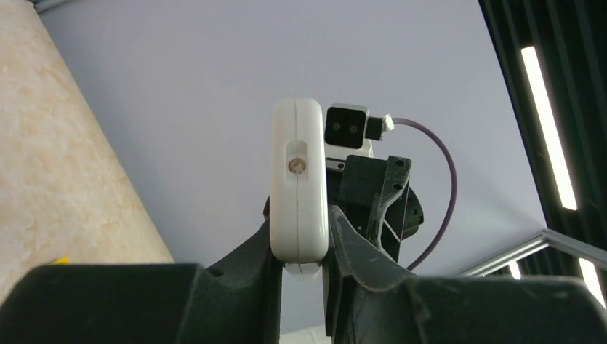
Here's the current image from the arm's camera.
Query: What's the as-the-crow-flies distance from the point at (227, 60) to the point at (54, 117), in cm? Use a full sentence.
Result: In the real scene, the point at (227, 60) and the point at (54, 117) are separated by 36.0 cm, point to point.
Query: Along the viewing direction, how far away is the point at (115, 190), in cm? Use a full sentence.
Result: The range from the camera to the point at (115, 190) is 62.6 cm.
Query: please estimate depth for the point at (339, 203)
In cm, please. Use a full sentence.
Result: Seen from the camera, the point at (339, 203) lies at a depth of 28.6 cm.
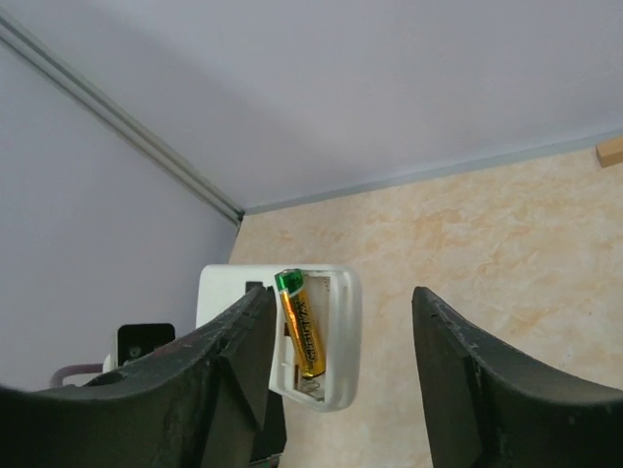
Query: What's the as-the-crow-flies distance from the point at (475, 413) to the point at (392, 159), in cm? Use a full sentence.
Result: In the real scene, the point at (475, 413) and the point at (392, 159) are separated by 67.1 cm, point to point.
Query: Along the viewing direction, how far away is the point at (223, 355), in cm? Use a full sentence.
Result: The range from the camera to the point at (223, 355) is 9.1 cm.
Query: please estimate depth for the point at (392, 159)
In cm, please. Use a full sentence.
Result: Seen from the camera, the point at (392, 159) lies at a depth of 71.5 cm.
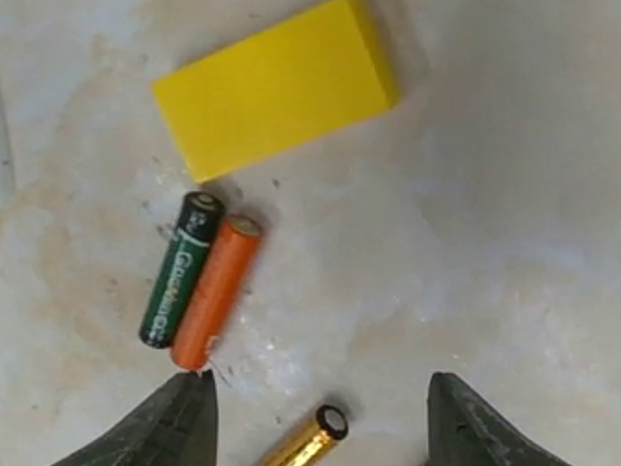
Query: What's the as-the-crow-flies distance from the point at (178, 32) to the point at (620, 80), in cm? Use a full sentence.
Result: In the real scene, the point at (178, 32) and the point at (620, 80) are separated by 9.8 cm, point to point.
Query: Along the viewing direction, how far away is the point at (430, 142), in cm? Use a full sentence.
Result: The range from the camera to the point at (430, 142) is 17.7 cm.
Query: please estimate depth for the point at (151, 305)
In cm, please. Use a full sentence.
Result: Seen from the camera, the point at (151, 305) lies at a depth of 20.4 cm.
